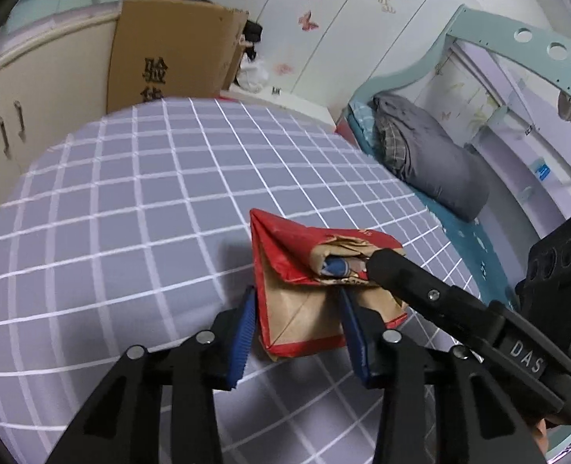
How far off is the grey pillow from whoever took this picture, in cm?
100.8
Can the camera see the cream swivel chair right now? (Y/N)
N
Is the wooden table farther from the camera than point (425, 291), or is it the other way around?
not in the image
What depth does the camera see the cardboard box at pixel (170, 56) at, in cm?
59.2
